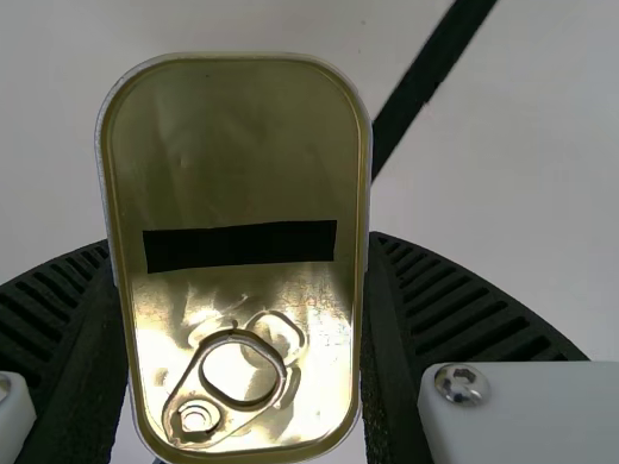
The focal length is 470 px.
Compared with the surface at 137,36, is the tin at 236,168 farther from the camera? Reply YES or NO.
=> NO.
what's the real distance the surface at 579,174 to the tin at 236,168
=> 238 millimeters.
Based on this photo, what's the distance between the surface at 187,323 and the surface at 260,438?
=> 33 millimeters.
Which sits in front relative to the camera, the surface at 254,43 or the surface at 187,323?
=> The surface at 187,323.
does the surface at 260,438 sit further than 300 millimeters away from the lens
Reply YES or NO.
=> NO.
